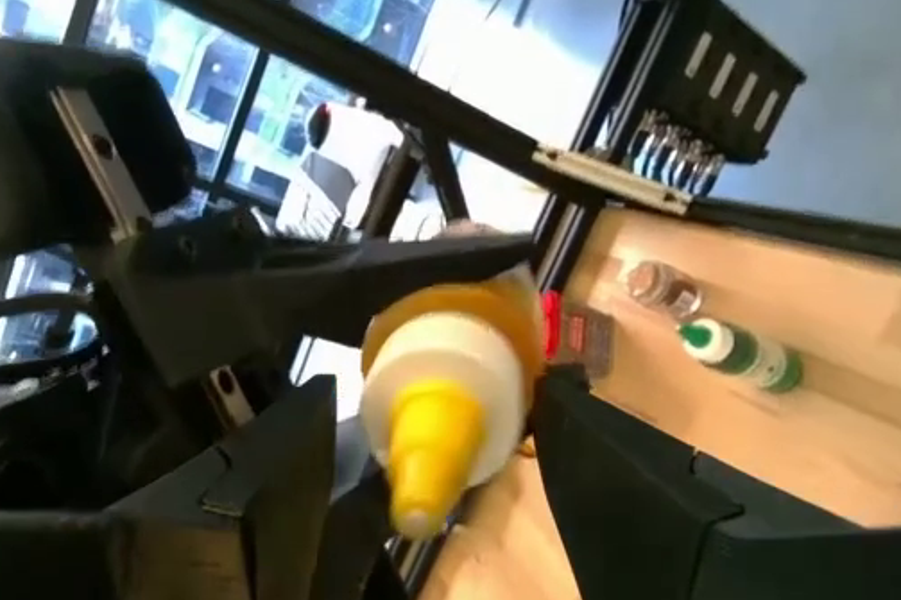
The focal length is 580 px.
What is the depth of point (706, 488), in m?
0.064
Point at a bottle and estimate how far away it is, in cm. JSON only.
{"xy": [738, 353], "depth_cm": 38.6}
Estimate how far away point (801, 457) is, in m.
0.402
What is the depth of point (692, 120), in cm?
63.3
